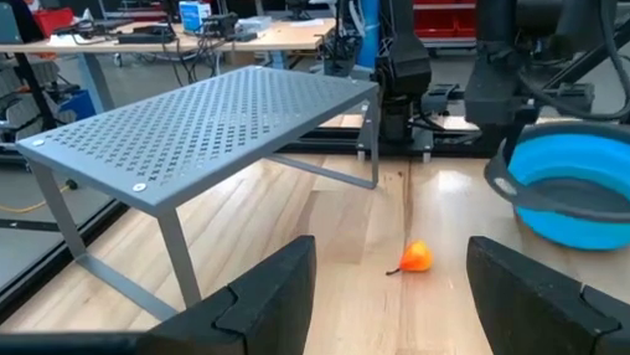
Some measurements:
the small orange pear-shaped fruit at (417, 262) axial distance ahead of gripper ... 10.9 in
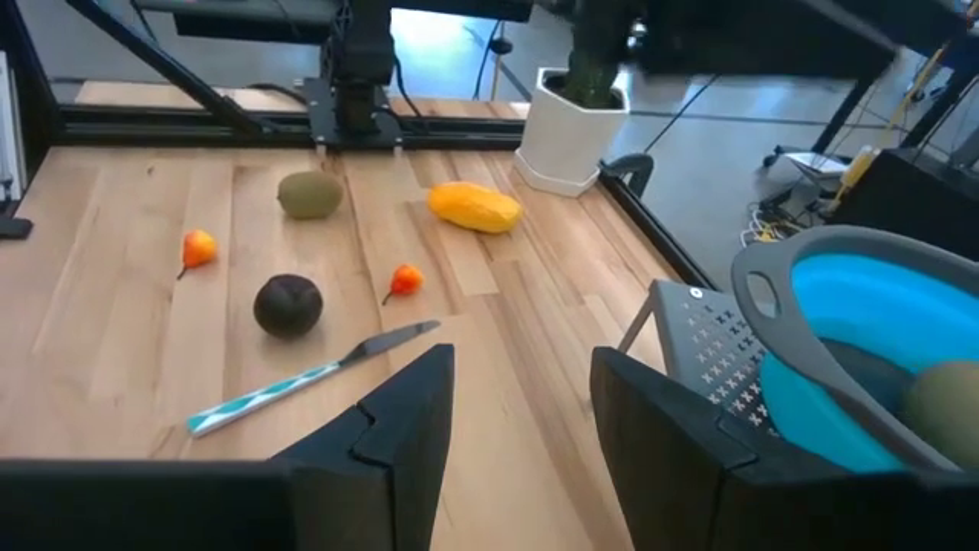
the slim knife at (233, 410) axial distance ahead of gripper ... 8.8 in
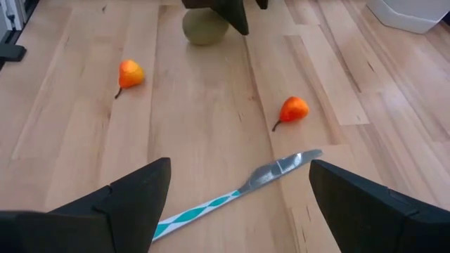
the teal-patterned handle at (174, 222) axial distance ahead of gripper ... 2.6 in
